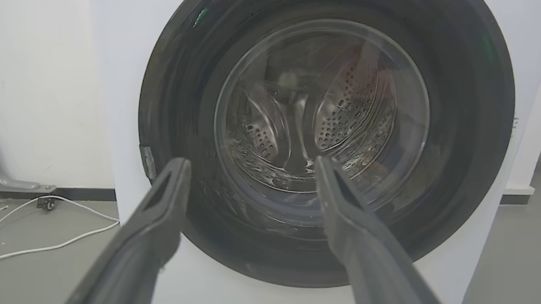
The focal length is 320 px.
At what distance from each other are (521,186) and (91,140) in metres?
1.579

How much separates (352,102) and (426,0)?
16.5 centimetres

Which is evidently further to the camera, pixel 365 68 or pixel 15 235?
pixel 15 235

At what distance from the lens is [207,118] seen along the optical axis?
0.452 metres

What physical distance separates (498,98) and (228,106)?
35.7 cm

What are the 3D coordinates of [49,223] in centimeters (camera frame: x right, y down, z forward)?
(-73.4, 23.8, 103.8)

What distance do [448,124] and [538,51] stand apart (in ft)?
0.504

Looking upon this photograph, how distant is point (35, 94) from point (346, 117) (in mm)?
1028

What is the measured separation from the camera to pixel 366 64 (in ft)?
1.472

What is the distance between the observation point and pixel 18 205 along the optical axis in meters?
1.116

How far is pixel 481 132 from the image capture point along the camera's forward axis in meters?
0.435

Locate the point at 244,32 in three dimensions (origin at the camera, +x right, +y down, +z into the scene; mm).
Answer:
(-33, -148, 397)

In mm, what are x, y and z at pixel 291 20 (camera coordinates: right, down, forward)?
(25, -163, 398)

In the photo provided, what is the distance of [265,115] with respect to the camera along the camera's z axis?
498mm

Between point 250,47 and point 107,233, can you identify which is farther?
point 107,233

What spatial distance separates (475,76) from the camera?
1.332 ft

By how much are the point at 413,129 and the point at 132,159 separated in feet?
1.371

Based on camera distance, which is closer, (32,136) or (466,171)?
(466,171)

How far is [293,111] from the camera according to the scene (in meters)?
0.496

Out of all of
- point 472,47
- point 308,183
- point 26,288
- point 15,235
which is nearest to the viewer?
point 472,47

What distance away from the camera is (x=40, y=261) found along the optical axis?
880 mm

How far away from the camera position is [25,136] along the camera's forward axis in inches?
42.08

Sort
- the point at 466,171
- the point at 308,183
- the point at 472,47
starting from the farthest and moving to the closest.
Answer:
the point at 308,183
the point at 466,171
the point at 472,47
